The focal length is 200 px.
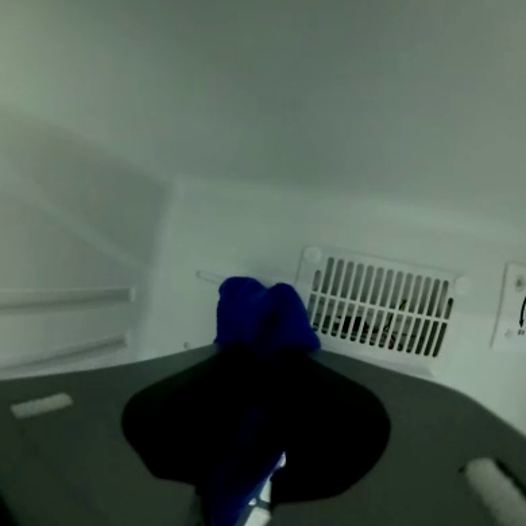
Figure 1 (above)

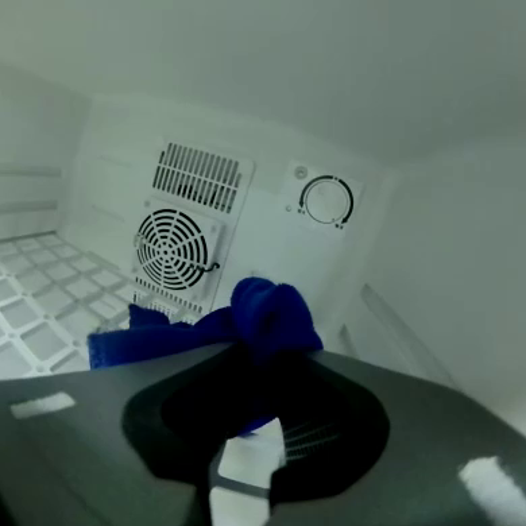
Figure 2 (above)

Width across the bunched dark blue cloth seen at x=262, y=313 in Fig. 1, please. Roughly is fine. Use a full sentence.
The true width of the bunched dark blue cloth seen at x=262, y=313 in Fig. 1 is 37 millimeters.
